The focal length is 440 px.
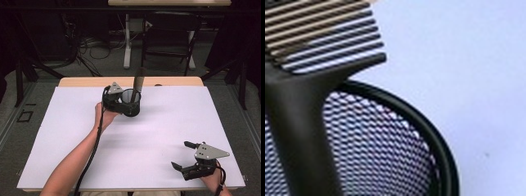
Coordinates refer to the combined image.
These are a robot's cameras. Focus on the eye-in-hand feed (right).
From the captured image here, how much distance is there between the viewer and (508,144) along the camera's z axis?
0.924 ft

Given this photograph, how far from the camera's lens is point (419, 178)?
0.154 metres

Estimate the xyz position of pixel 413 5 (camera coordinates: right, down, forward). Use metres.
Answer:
(0.015, -0.081, 0.408)

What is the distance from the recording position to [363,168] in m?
0.182

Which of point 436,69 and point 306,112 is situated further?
point 436,69

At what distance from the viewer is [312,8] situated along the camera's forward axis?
13.4cm

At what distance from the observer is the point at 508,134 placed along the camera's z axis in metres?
0.288

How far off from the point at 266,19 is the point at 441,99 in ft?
0.635

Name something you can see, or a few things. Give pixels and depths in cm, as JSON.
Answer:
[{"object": "brown plastic comb", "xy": [302, 104], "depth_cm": 13.1}]

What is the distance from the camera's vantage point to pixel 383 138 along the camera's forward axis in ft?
0.538

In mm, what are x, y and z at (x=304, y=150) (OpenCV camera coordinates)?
(-28, 16, 132)

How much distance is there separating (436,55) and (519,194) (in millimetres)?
138

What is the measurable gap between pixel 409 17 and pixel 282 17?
0.267 m

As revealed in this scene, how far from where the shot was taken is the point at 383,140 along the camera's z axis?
0.543 ft

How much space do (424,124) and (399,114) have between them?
10 millimetres

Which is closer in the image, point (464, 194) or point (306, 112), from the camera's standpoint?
point (306, 112)

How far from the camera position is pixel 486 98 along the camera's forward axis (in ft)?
1.034
